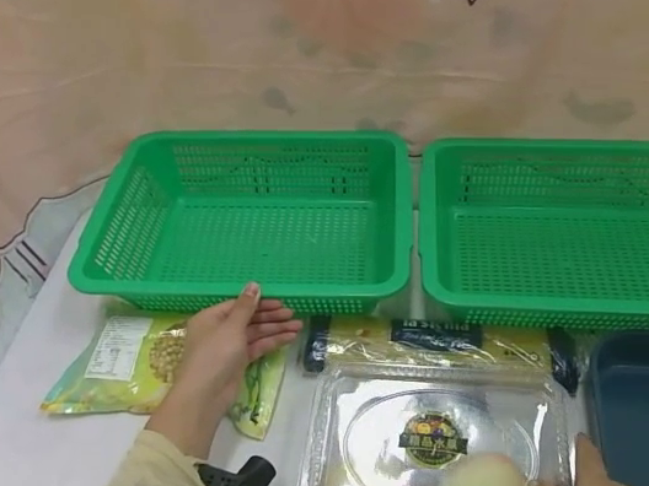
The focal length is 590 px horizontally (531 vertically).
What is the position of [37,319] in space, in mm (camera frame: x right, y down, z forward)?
(-331, 97, 701)

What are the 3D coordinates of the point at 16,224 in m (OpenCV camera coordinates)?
(-0.357, -0.025, 0.703)

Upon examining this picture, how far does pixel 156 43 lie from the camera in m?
0.622

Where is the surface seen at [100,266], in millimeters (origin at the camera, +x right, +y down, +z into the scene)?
(-239, 28, 642)

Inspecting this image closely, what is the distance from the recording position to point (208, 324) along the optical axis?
55.1cm

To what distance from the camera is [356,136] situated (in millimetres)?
724

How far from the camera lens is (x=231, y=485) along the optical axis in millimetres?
474

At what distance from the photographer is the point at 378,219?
0.740 meters

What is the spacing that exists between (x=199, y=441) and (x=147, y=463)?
0.168 ft

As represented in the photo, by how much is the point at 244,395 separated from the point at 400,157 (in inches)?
13.37

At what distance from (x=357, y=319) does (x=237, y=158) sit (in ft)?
0.955

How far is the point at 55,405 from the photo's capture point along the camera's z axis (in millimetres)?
599

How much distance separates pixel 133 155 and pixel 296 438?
16.00 inches

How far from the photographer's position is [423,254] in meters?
0.597

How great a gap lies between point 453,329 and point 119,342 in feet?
1.151

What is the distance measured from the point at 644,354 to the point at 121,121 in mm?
644

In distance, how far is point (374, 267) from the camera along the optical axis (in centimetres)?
70.4

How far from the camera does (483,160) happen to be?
2.376 feet
